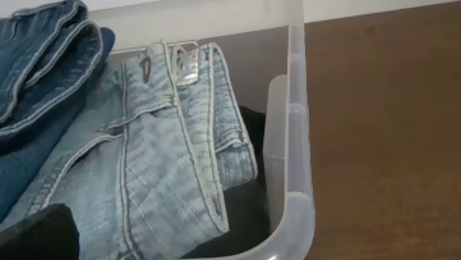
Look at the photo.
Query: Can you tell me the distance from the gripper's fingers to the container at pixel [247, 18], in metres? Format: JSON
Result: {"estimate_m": 0.290}
